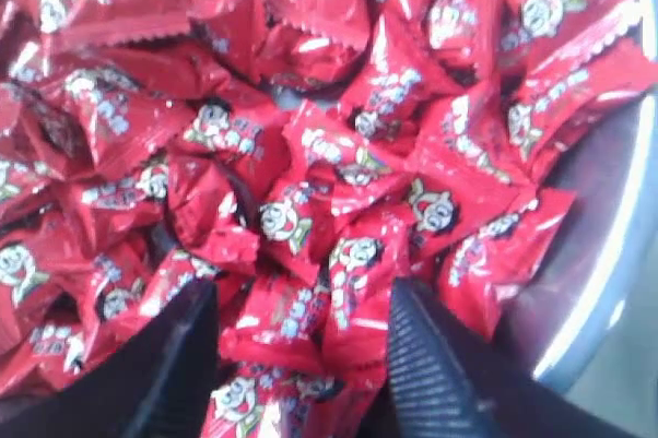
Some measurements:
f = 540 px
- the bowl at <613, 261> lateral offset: 0.069 meters right
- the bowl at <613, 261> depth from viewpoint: 0.122 meters
